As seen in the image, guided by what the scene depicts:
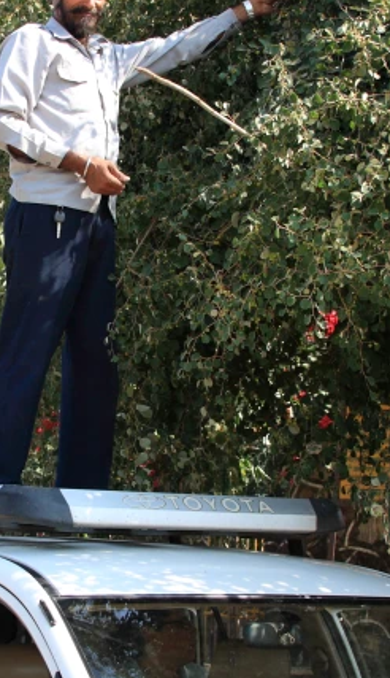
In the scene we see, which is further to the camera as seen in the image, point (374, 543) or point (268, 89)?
point (374, 543)

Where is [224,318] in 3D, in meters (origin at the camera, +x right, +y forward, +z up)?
(0.09, 4.28, 0.06)

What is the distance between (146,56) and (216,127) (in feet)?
1.21

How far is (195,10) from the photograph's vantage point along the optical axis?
5390 millimetres

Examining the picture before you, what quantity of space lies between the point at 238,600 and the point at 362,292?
99cm

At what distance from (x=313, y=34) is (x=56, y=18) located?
3.98 ft

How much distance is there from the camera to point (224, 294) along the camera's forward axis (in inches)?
171

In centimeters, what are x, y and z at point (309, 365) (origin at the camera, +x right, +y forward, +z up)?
(43, 498, -10)

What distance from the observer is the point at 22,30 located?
5.03 meters

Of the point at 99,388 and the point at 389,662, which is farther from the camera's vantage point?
the point at 99,388

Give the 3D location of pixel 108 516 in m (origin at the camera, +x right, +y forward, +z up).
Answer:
(-0.24, 3.69, -0.49)

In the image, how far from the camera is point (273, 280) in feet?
13.3

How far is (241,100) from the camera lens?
5.02 metres

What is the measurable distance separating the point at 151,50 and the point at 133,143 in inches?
22.3

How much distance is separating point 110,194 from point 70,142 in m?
0.25

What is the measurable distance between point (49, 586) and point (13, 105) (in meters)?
2.16

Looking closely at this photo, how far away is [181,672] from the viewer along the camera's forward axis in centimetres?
337

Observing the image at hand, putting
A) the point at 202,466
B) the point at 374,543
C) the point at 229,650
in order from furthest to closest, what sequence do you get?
the point at 374,543
the point at 202,466
the point at 229,650

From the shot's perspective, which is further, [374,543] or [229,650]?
[374,543]

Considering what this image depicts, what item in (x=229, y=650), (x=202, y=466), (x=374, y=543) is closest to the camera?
(x=229, y=650)

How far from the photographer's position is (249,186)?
429cm

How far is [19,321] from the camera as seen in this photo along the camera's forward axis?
492 cm

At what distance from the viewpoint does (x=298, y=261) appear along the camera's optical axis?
13.2ft
